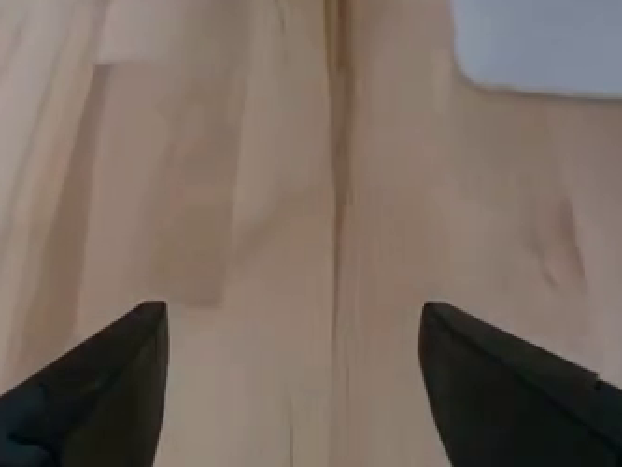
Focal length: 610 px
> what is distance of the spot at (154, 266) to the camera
It's roughly 26.0cm from the lens.
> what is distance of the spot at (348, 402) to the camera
It's roughly 22.0cm from the lens.
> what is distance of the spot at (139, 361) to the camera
It's roughly 8.3cm from the lens.
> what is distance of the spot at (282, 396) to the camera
It's roughly 22.4cm from the lens.
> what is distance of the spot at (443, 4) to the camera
It's roughly 30.5cm from the lens.
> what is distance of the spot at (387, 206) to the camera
It's roughly 25.5cm from the lens.
